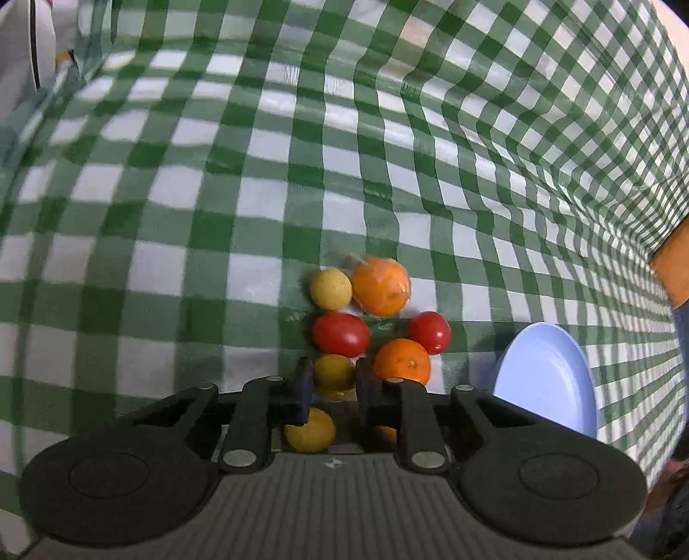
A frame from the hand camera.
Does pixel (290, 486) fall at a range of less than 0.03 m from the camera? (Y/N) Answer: N
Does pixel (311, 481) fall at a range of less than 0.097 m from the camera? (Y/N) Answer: Y
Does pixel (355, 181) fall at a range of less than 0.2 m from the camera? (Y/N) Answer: N
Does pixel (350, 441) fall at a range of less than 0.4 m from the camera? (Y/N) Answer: Y
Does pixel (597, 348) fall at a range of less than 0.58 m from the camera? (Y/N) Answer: Y
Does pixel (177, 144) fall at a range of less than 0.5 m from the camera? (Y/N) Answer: Y
